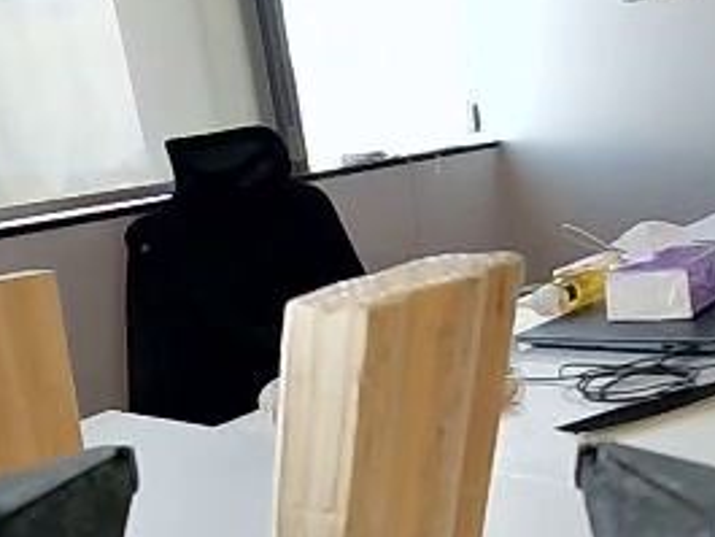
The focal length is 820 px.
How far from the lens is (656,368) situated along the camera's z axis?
0.78 metres

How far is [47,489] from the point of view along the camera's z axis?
0.265ft

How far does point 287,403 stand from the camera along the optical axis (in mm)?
117

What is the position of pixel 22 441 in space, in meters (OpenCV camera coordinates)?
(-0.094, 0.048, 0.227)

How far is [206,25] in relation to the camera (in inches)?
80.41

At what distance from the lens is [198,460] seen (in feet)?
2.43

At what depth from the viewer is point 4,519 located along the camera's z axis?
7.4cm

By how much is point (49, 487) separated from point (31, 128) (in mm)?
1788

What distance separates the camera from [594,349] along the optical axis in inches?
34.36

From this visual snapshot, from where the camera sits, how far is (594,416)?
686 millimetres

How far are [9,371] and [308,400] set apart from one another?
0.15m

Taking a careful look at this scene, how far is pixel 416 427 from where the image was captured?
0.12 metres

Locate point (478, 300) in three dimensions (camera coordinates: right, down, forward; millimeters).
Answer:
(18, 5, 121)

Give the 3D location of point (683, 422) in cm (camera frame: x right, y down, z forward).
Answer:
(26.4, 12.3, 64.4)
